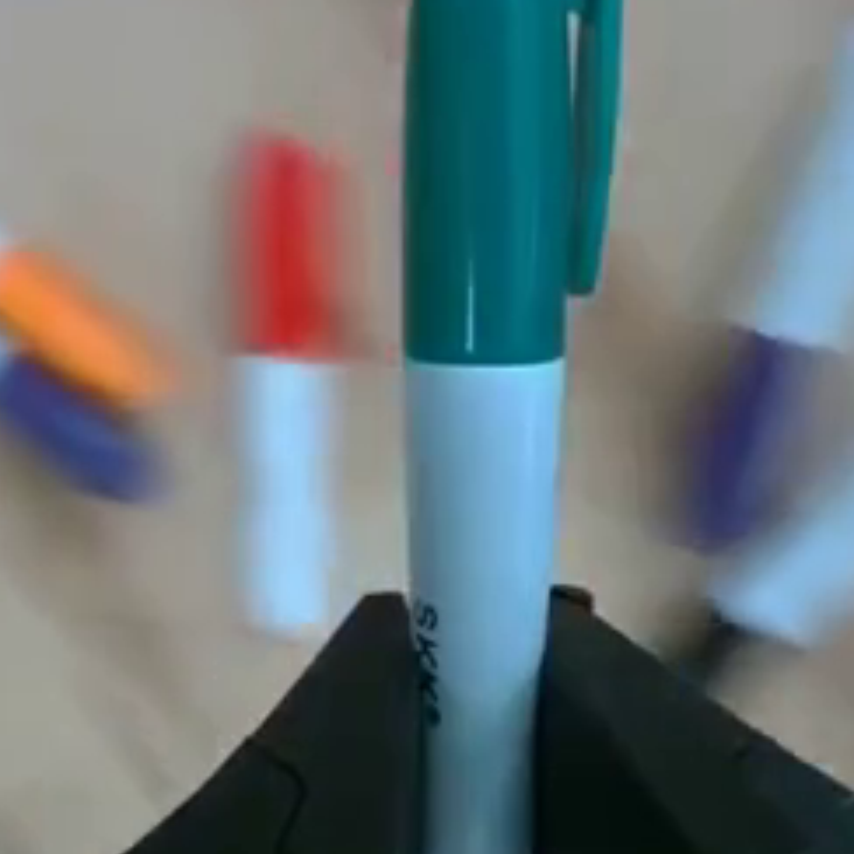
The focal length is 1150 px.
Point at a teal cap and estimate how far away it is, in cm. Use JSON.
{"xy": [505, 148], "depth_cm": 8.1}
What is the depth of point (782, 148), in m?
0.186
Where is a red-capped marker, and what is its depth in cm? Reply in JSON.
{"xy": [288, 176], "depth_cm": 20.0}
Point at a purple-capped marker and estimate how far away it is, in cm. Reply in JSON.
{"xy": [85, 439], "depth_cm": 20.7}
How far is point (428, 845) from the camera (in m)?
0.093
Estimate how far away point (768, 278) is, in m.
0.190
